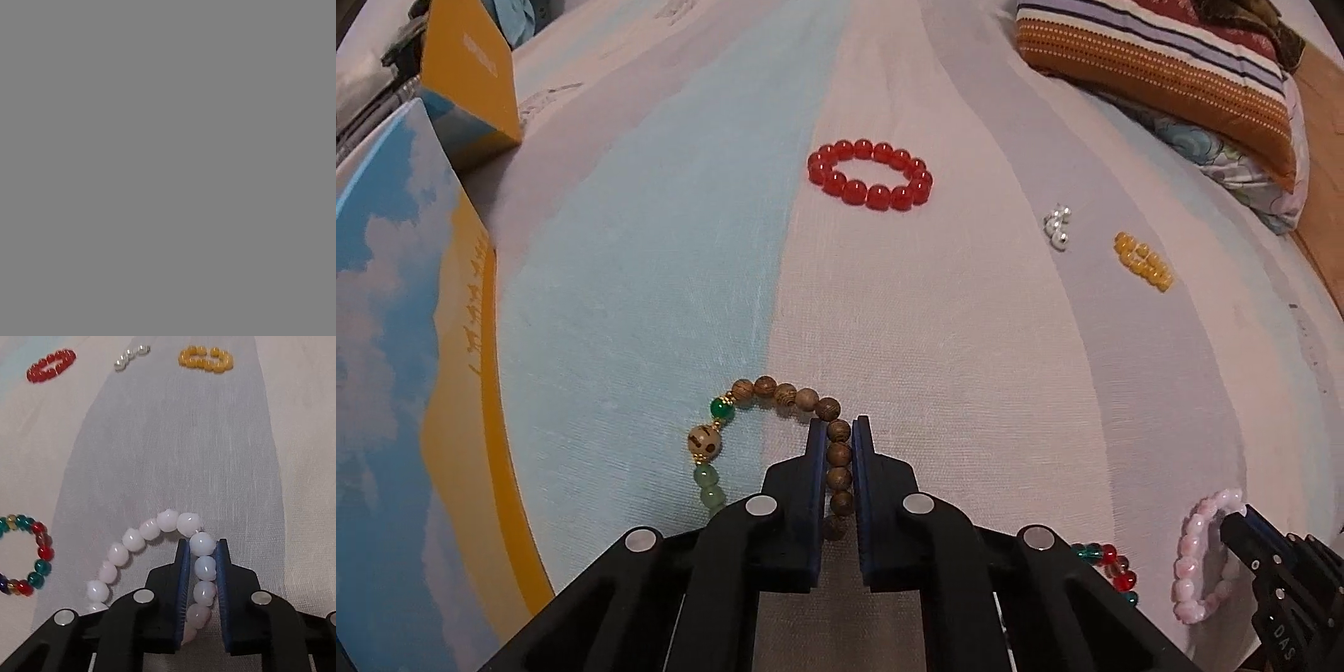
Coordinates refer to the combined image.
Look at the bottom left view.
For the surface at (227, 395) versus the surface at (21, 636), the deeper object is the surface at (227, 395).
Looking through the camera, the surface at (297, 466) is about 5.7in away.
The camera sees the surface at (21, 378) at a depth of 11.3in.
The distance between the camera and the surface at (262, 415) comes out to 6.7in.
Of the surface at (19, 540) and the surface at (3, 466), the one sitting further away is the surface at (3, 466).
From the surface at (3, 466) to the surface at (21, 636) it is 5.7in.
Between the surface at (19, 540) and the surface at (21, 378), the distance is 10.0in.
